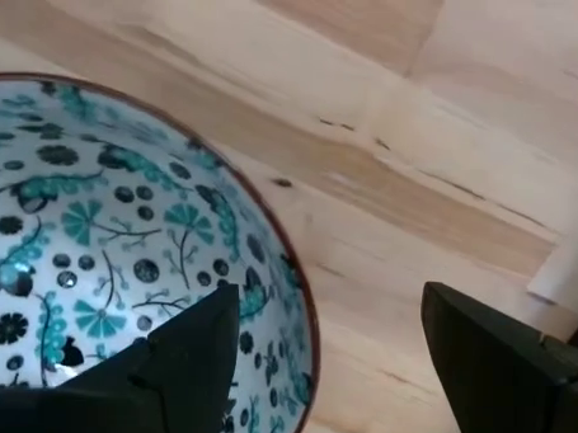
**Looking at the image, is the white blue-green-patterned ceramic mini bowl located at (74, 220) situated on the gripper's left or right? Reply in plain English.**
Left.

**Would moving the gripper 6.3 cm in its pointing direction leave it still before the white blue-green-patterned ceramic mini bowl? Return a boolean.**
false

